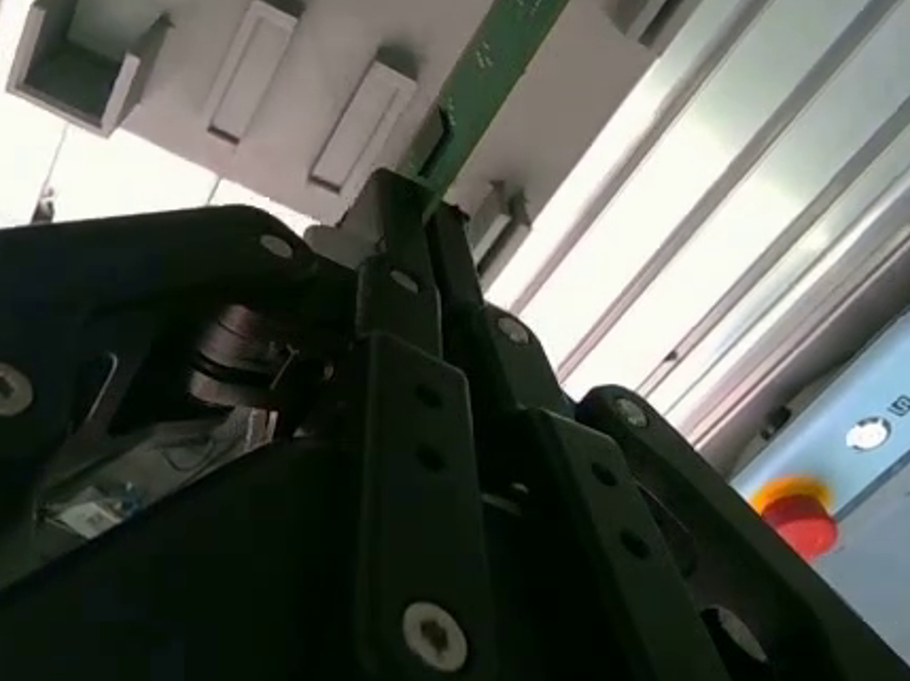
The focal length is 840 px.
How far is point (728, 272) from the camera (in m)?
0.359
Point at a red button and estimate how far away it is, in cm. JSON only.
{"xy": [800, 516], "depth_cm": 35.6}
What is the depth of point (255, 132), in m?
0.324
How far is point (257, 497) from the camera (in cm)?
7.9
